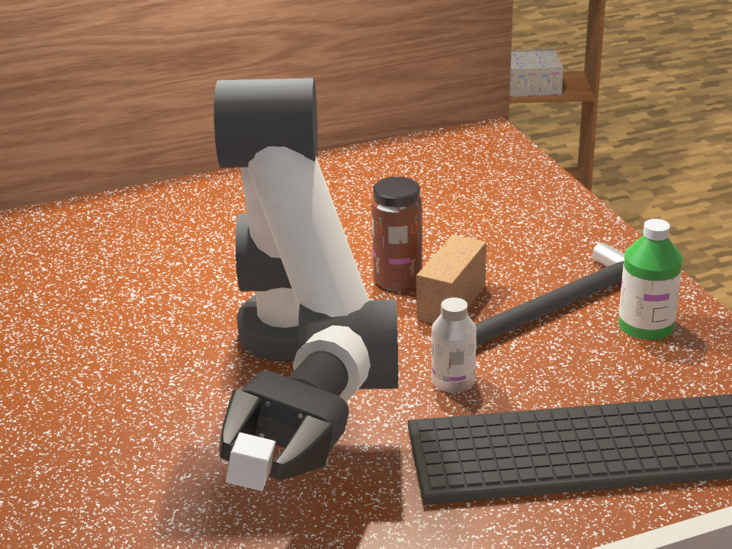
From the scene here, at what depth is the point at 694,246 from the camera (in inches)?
142.49

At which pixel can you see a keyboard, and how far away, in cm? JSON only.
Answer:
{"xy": [573, 448], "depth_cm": 136.2}

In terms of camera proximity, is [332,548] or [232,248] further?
[232,248]

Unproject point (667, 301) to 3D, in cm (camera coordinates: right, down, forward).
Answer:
(36.8, 3.3, 153.9)

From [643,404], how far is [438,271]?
312 millimetres

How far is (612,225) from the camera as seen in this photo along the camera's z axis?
1813 mm

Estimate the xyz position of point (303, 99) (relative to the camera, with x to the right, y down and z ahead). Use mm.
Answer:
(-65, -184, 1322)

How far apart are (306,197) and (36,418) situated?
0.424 metres

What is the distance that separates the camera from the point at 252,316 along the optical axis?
1568 mm

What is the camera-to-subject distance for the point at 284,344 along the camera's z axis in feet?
5.008

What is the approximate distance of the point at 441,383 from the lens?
58.32 inches

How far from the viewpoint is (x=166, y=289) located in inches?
66.73

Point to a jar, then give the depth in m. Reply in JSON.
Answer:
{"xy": [396, 232], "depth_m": 1.623}

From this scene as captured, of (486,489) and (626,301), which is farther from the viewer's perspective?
(626,301)

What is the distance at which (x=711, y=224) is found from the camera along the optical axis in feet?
12.226

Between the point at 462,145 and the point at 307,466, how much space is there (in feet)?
3.278

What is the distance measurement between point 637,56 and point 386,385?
12.437ft

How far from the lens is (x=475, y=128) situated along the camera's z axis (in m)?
2.105
